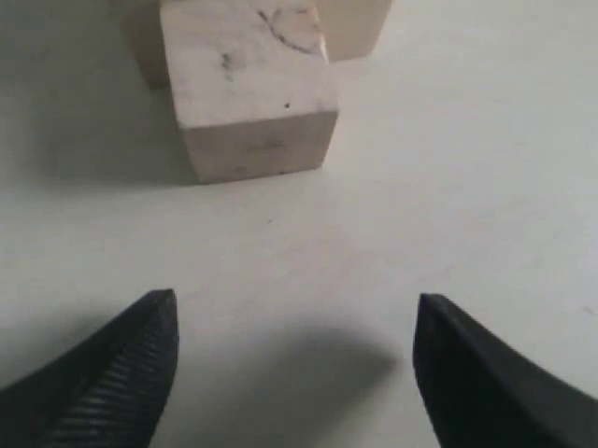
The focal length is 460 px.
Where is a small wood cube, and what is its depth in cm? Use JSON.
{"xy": [248, 89], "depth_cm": 11.2}
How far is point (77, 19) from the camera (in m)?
0.159
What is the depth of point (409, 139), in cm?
15.4
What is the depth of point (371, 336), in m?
0.133
